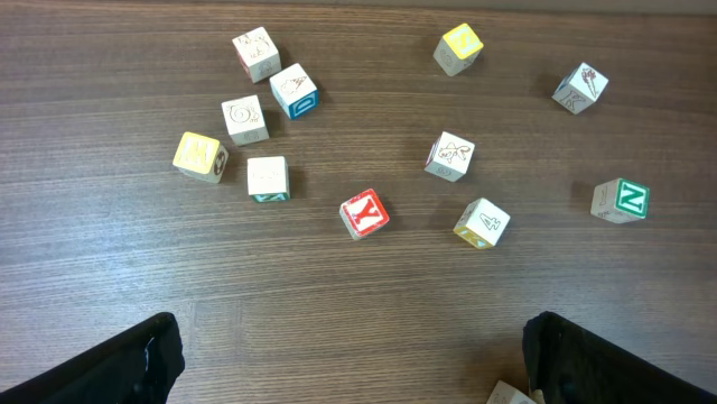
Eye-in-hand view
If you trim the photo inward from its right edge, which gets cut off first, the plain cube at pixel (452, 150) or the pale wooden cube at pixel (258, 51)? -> the plain cube
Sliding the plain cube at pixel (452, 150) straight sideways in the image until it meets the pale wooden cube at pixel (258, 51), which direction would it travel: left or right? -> left
